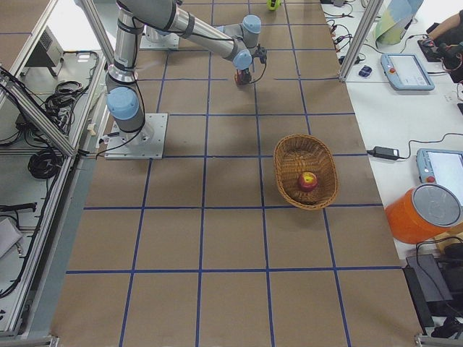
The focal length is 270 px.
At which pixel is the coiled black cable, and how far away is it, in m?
(43, 164), 1.991 m
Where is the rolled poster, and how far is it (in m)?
(396, 17), 1.485 m
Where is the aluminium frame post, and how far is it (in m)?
(369, 15), 1.106 m
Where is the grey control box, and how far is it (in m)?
(48, 52), 2.204 m
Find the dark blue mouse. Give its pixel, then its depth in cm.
(366, 71), 152.0 cm
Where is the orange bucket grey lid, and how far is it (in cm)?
(422, 213), 90.9 cm
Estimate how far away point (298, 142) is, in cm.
117.3
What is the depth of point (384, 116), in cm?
138.6
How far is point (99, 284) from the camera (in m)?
0.93
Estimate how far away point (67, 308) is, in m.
0.89
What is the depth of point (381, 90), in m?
1.48
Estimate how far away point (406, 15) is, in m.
1.48
